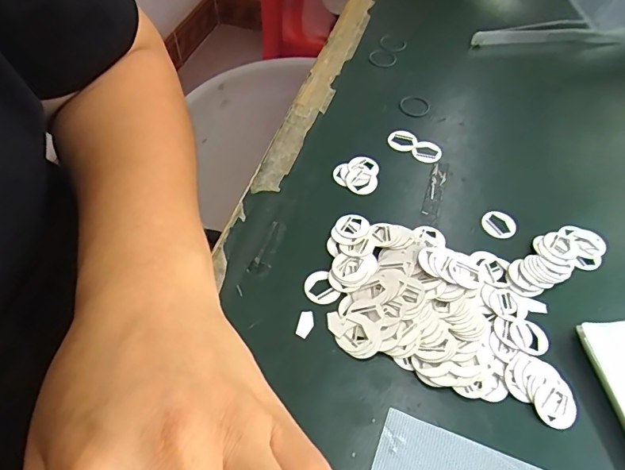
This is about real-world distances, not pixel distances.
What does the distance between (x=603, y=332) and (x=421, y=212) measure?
10.3cm

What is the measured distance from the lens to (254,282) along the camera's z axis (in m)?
0.226

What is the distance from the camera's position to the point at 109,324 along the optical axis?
160 millimetres

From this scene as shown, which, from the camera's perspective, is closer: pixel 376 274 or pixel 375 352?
pixel 375 352

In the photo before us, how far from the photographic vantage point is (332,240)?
0.240m

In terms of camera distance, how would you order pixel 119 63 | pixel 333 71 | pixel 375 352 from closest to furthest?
1. pixel 375 352
2. pixel 119 63
3. pixel 333 71

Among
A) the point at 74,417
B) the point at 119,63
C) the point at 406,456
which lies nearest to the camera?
the point at 74,417

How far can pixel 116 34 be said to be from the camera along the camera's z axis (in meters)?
0.268

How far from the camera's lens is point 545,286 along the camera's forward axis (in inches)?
8.89

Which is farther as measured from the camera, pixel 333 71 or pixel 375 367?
pixel 333 71

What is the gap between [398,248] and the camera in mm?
232

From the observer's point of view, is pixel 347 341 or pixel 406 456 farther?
pixel 347 341

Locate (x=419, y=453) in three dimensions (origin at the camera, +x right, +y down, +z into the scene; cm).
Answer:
(4.3, 8.8, 18.2)

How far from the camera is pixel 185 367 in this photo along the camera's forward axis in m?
0.150

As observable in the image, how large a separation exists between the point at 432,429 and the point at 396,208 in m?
0.117

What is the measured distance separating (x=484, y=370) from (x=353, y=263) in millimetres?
78

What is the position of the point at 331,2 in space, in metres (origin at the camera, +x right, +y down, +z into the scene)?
(0.038, -0.451, 0.875)

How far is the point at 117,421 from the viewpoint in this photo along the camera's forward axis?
126 millimetres

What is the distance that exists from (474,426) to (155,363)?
5.17 inches

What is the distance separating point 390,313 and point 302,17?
1.054 metres

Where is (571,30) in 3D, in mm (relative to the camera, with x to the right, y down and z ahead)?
(204, -161, 354)

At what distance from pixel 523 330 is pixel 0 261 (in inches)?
9.49

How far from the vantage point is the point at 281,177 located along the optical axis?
0.872ft
